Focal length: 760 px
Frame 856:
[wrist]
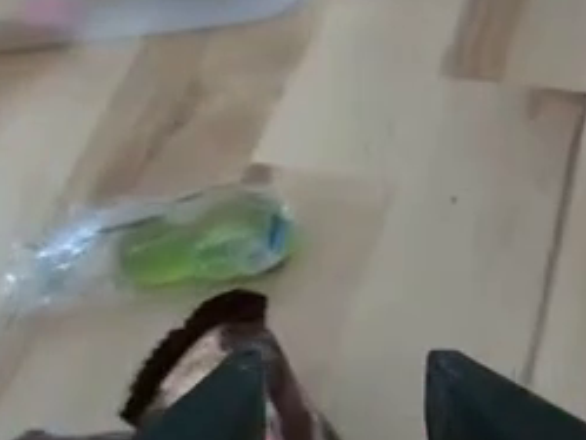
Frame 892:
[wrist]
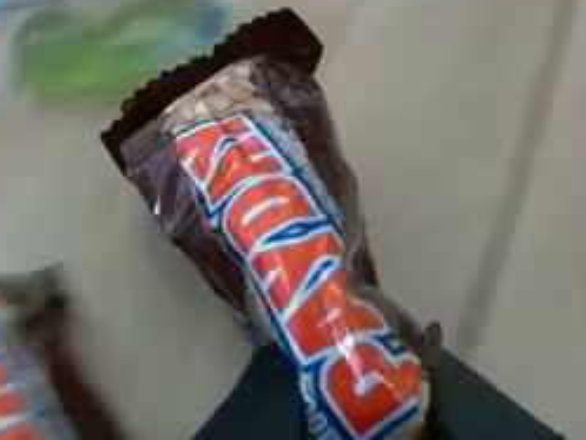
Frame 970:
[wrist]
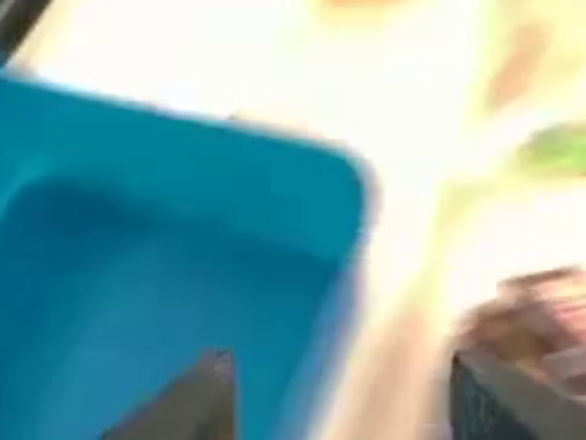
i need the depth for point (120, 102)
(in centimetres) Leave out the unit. 27.4
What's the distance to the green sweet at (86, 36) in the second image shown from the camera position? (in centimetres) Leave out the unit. 16.3
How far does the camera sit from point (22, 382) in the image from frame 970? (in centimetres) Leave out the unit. 29.9
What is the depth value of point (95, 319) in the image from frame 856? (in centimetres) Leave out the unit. 19.5
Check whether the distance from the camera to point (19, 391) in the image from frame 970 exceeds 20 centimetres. yes
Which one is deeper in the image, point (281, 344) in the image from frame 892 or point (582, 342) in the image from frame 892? point (582, 342) in the image from frame 892
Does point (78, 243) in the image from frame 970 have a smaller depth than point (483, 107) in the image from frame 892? no
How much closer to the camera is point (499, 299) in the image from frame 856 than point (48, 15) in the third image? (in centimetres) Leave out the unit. 21.9
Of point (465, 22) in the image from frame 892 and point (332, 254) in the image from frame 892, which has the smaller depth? point (332, 254) in the image from frame 892
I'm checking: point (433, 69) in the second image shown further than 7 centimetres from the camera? yes
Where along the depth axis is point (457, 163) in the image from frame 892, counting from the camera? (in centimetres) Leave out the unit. 14.1
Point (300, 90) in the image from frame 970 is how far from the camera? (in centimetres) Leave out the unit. 34.8
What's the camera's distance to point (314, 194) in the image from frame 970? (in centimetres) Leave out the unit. 27.1
